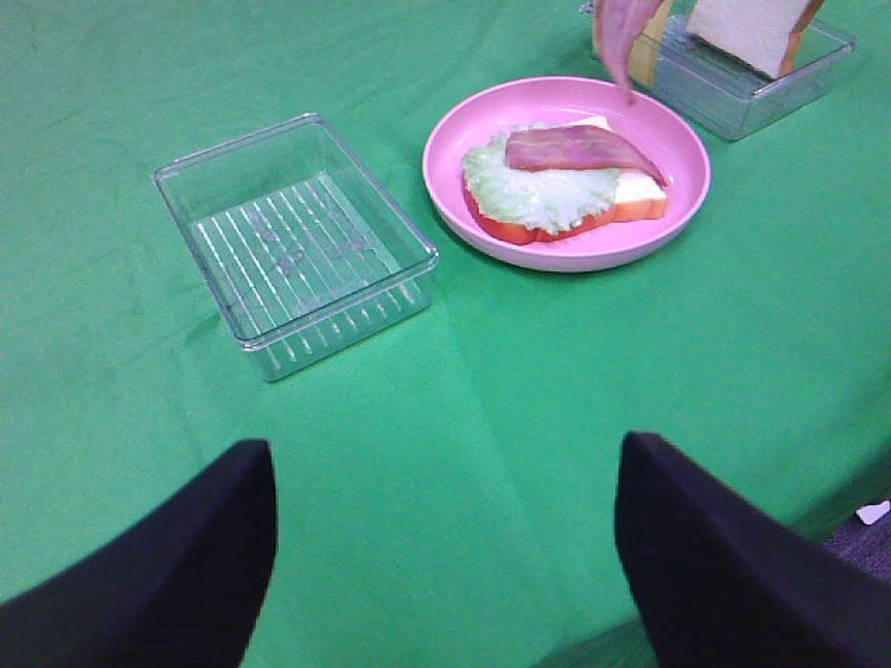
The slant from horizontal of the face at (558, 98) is 54°.
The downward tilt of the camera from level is 52°.
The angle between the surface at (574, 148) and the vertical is 81°.
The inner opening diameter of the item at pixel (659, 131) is 20 cm.
